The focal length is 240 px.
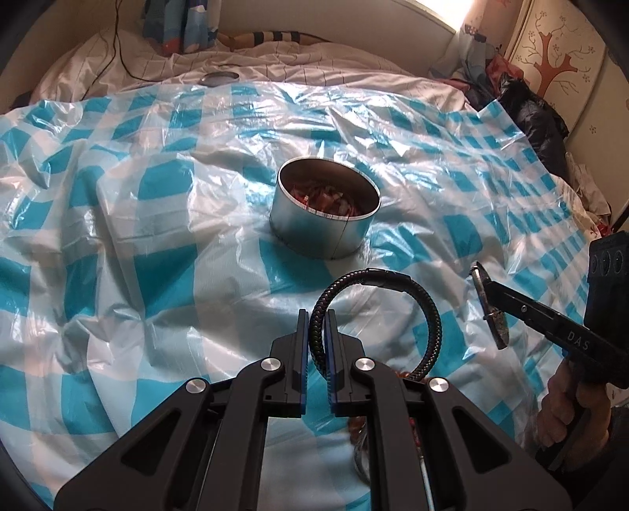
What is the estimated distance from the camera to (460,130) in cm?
58.2

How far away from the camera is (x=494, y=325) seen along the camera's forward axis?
0.14m

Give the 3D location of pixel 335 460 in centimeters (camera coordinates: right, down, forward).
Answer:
(1.5, 13.1, 11.4)

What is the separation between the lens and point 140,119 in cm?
29.3

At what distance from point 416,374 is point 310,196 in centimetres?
19.7

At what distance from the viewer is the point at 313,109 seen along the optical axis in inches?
16.20

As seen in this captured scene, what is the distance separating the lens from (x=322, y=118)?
14.81 inches

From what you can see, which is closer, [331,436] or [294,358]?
[294,358]

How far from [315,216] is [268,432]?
154 millimetres

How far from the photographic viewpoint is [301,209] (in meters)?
0.18

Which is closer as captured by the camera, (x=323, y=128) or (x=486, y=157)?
(x=323, y=128)

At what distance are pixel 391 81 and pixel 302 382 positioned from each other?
0.81 m

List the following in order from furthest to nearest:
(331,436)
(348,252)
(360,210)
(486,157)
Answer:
(486,157), (360,210), (348,252), (331,436)

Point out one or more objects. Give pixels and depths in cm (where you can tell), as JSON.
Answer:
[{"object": "black braided bracelet", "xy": [393, 280]}, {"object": "round silver tin", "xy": [326, 208]}, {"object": "round metal lid", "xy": [218, 79], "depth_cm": 44.7}]

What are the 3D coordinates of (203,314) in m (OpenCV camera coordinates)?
(-0.077, 0.041, 0.155)

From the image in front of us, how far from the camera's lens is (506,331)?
0.14 m

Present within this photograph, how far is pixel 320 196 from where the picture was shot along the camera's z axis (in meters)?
0.25

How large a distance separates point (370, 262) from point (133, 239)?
8.36 inches
